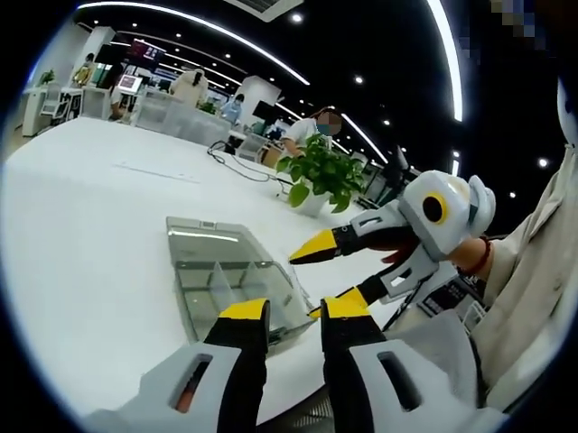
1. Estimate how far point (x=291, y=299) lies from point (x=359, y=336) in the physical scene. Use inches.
about 8.4 in
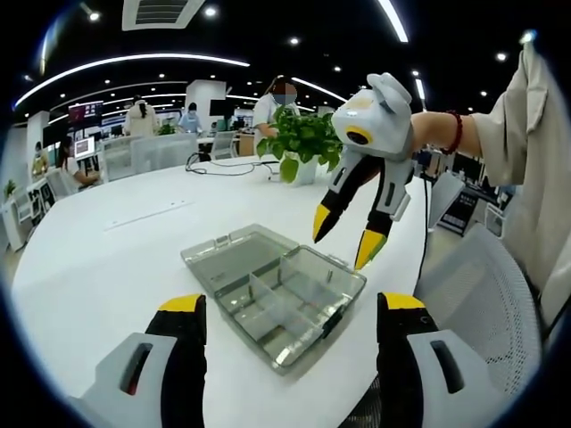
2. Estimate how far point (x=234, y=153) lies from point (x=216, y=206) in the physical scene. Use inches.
about 126.9 in
